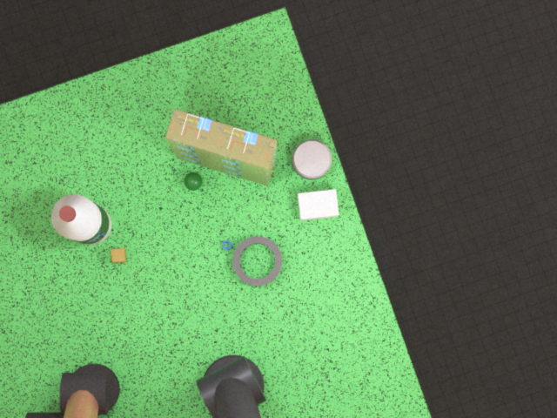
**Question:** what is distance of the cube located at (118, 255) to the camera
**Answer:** 8 ft

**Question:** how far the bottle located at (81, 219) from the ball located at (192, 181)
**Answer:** 1 ft

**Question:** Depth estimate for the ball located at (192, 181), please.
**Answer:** 8 ft

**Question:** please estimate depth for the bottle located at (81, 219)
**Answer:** 7 ft

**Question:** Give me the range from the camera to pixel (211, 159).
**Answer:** 8 ft

